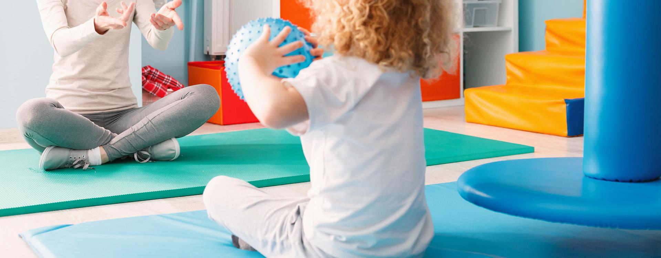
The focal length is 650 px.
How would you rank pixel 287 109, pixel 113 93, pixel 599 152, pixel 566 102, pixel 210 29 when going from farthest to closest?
1. pixel 210 29
2. pixel 566 102
3. pixel 113 93
4. pixel 599 152
5. pixel 287 109

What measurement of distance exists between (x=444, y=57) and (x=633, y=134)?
52cm

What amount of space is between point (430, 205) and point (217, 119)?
6.07 ft

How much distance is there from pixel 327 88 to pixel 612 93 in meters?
0.71

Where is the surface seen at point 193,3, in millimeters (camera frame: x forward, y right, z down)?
(3574, -756, -695)

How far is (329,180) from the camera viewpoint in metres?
0.98

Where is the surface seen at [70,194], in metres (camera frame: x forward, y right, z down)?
(1.69, -0.68, 0.17)

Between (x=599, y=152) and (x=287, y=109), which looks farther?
(x=599, y=152)

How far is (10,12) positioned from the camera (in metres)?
2.75

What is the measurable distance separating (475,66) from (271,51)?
3.38 m

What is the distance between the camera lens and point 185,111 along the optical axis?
2.15 metres

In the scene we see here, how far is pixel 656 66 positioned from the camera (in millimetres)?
1272

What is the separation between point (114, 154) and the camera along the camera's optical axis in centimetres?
210

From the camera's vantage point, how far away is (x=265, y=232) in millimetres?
1106

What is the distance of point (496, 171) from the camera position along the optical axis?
1.41m

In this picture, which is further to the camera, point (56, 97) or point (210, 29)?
point (210, 29)

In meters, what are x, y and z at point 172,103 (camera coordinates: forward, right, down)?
(2.17, -0.53, -0.09)

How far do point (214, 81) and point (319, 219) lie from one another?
91.3 inches

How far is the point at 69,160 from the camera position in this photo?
2035 mm

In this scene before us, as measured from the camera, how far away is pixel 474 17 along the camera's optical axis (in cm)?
389

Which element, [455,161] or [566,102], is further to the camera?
[566,102]

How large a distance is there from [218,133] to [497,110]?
1.32 meters

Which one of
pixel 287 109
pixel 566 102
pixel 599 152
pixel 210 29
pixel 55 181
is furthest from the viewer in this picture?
pixel 210 29
